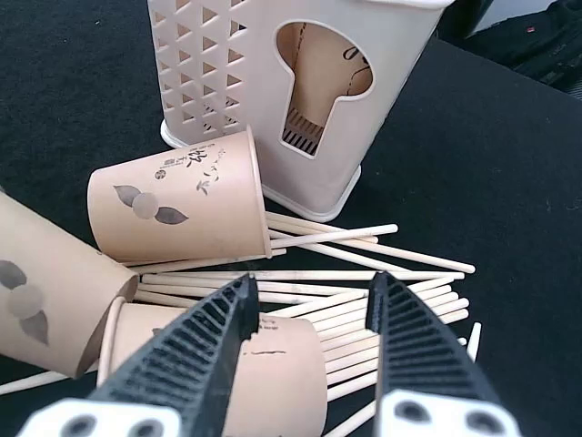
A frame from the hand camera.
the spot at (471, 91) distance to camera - 13.9 in.
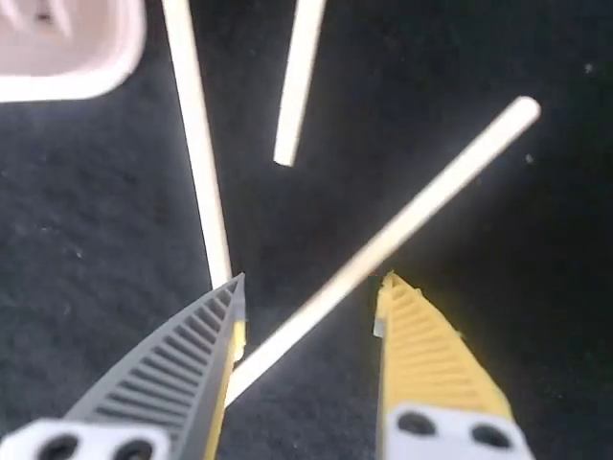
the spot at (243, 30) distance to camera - 4.6 in.
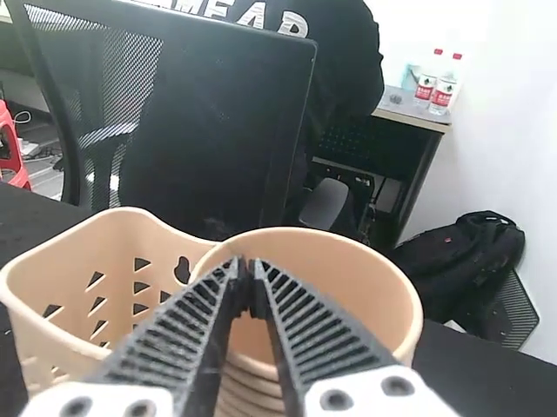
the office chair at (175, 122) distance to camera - 22.3 in.
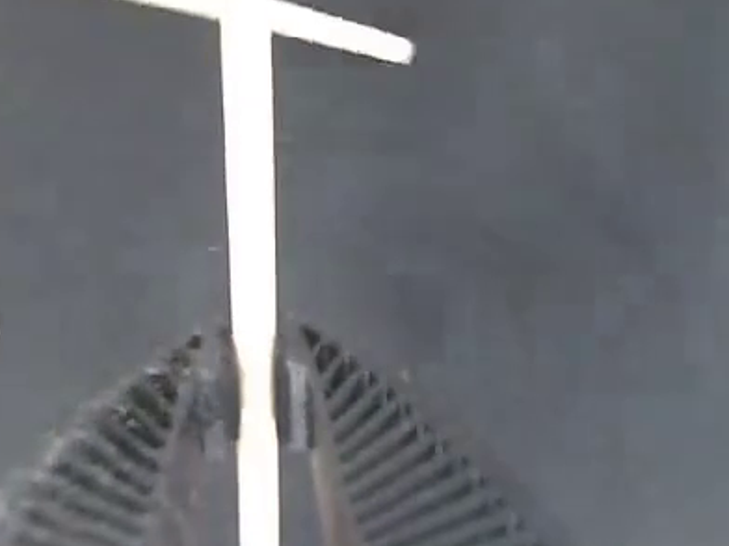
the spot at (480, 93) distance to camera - 8.1 in.
